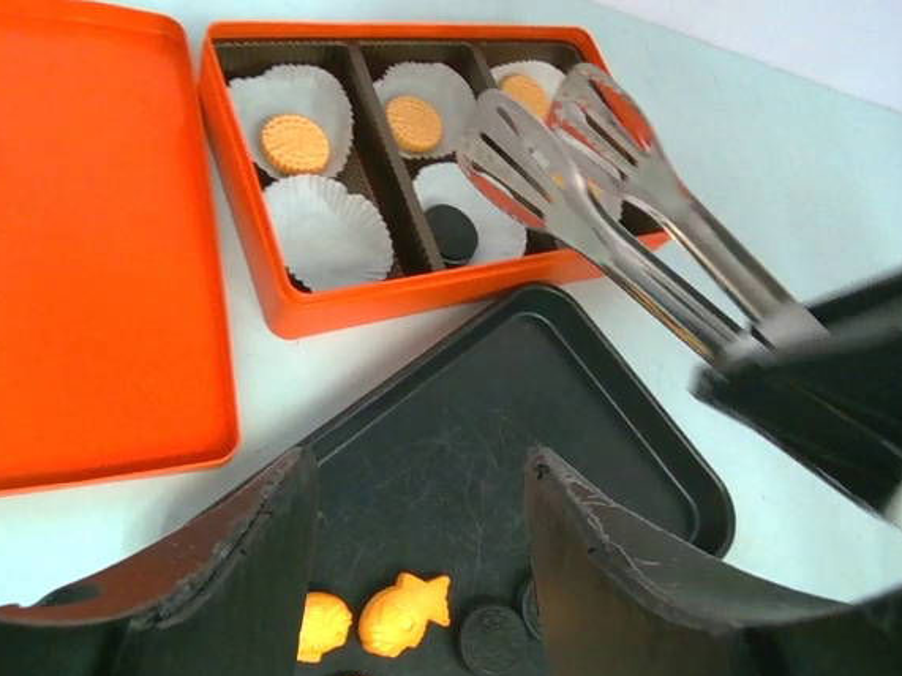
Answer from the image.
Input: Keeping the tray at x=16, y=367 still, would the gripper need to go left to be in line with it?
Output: Yes
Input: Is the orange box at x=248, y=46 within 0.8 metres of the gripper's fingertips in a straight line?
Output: Yes
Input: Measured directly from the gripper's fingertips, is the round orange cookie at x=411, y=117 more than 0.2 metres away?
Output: Yes
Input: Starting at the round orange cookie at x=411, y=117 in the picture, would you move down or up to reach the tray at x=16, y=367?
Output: down
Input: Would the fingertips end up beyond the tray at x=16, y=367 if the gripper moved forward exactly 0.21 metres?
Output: Yes
